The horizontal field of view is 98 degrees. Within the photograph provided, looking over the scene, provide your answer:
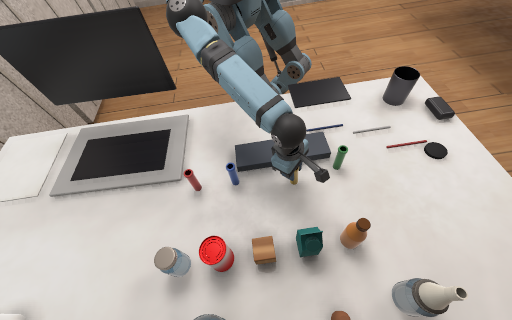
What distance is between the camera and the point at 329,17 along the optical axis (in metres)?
2.716

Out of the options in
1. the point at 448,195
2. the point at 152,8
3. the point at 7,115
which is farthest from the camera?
the point at 152,8

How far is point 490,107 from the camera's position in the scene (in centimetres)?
171.3

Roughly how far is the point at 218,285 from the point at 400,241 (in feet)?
1.534

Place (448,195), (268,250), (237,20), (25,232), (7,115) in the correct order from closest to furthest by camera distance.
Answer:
1. (268,250)
2. (448,195)
3. (25,232)
4. (237,20)
5. (7,115)

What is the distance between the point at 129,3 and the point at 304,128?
370.1 cm

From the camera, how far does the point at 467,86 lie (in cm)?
185.9

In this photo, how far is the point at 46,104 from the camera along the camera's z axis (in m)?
1.540

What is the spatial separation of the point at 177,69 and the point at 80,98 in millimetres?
1800

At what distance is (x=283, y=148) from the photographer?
50.4 centimetres

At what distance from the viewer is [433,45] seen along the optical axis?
2214 millimetres

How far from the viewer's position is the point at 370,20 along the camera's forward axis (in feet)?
8.494

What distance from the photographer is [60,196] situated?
735 mm

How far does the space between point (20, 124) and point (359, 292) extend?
1.924 m

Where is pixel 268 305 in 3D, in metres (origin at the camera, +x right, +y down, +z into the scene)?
(0.029, 0.334, 0.514)

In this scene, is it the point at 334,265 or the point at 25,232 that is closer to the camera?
the point at 334,265

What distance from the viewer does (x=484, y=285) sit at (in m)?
0.498

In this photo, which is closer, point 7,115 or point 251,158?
point 251,158

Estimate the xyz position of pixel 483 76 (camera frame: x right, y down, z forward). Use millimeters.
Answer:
(1941, -712, 1908)

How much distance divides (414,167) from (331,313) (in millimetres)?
480

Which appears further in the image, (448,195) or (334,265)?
(448,195)

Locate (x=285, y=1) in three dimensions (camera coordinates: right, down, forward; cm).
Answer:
(39.2, -210.5, 296.9)

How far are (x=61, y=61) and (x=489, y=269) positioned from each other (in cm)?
125.0
